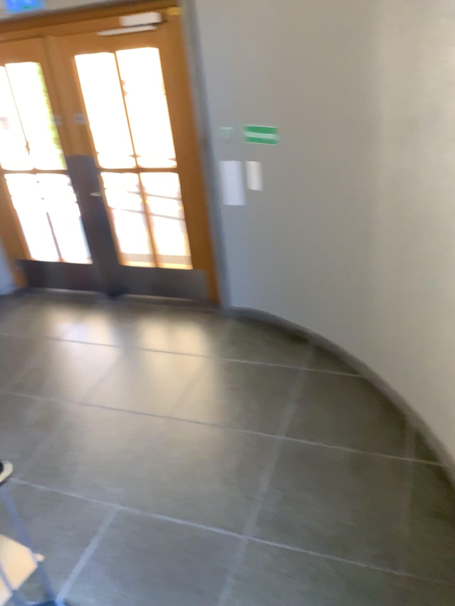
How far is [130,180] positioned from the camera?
426cm

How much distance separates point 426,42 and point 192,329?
2692 mm

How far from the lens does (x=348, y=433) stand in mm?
2988

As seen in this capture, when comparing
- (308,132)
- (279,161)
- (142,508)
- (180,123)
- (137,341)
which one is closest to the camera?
(142,508)

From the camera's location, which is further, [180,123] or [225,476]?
[180,123]

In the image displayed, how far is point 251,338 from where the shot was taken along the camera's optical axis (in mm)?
3990

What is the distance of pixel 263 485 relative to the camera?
2.72m

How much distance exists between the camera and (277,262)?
12.6 ft

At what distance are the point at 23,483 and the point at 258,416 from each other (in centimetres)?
143

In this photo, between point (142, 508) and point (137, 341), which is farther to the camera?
point (137, 341)

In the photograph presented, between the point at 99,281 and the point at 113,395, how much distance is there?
1.64 m

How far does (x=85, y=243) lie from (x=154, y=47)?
6.12 ft

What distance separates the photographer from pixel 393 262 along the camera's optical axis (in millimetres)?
2791

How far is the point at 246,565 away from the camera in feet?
7.67

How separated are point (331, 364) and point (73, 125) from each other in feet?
9.17

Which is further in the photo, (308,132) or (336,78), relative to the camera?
(308,132)

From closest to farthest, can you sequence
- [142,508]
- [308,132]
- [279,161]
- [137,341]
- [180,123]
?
[142,508], [308,132], [279,161], [180,123], [137,341]

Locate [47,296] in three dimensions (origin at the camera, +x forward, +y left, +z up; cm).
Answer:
(498, 175, 0)

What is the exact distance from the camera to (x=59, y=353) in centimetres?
409

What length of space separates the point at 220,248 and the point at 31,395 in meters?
1.79

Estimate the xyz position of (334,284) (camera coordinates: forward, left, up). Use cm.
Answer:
(343, -73, 8)

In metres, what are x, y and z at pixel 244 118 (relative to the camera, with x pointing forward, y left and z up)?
(3.45, -0.12, 1.21)

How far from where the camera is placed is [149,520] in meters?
2.61
